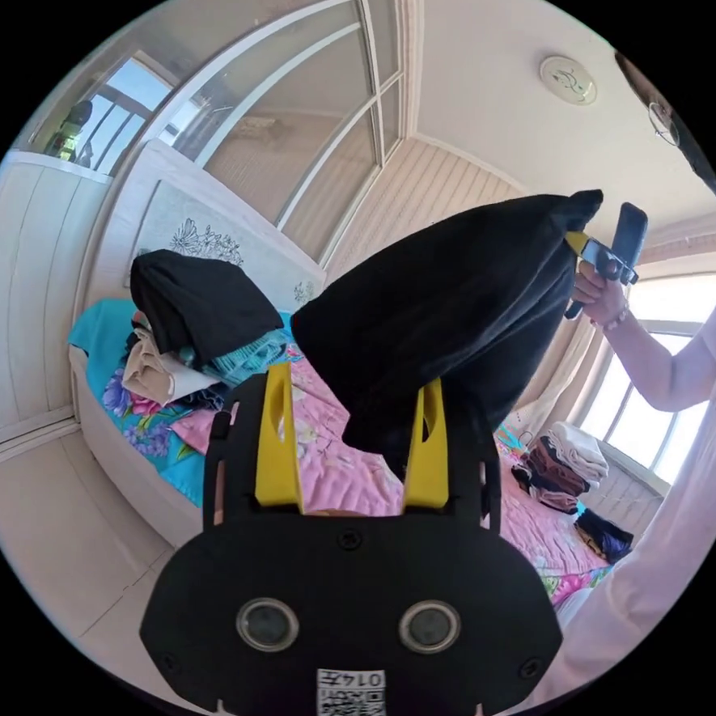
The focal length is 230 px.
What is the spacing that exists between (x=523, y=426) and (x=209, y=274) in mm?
3162

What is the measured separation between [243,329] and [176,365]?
16.7 centimetres

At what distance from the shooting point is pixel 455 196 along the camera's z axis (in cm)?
222.6

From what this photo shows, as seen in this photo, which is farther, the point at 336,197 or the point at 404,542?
the point at 336,197

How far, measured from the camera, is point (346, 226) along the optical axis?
90.55 inches

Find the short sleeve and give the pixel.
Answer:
(453, 304)

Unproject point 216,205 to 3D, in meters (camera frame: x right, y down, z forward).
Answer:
(-0.643, -0.693, 0.778)

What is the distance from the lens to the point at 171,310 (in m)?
0.33

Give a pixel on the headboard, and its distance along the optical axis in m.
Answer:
[202, 239], 0.781 m

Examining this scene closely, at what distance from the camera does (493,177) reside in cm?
206.6

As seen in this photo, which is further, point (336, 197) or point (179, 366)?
point (336, 197)

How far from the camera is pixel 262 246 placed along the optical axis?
3.977 feet

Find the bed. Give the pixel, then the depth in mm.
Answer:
(348,482), 458 mm

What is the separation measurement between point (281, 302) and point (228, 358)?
1.44 meters

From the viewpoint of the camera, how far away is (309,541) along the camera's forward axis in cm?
4.4

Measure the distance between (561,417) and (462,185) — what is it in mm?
3077

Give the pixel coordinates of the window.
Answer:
[633, 417]

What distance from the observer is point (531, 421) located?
7.347ft

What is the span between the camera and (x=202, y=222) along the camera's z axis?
0.73 metres

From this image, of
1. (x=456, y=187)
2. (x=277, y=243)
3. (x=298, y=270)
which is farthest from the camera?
(x=456, y=187)

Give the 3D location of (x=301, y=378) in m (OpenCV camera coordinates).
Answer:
(-0.229, 0.081, 0.899)
